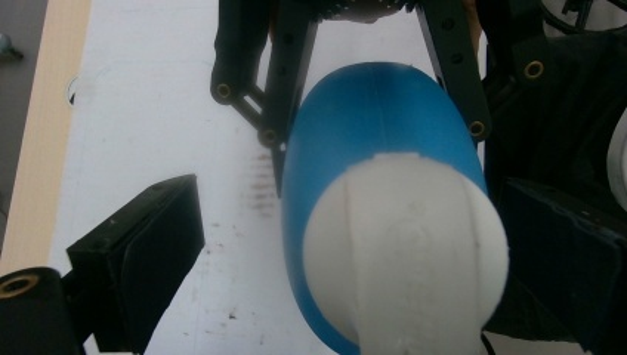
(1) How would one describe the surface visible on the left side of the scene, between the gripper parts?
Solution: It is a flat, white surface bordered by a light wood-coloured strip.
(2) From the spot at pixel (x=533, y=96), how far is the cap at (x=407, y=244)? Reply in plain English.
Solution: 479 mm
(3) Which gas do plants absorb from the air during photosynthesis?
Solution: Carbon dioxide
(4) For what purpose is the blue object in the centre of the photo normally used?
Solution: It is normally used to hold and dispense a liquid.
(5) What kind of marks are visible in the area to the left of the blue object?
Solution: Dark smudges and specks
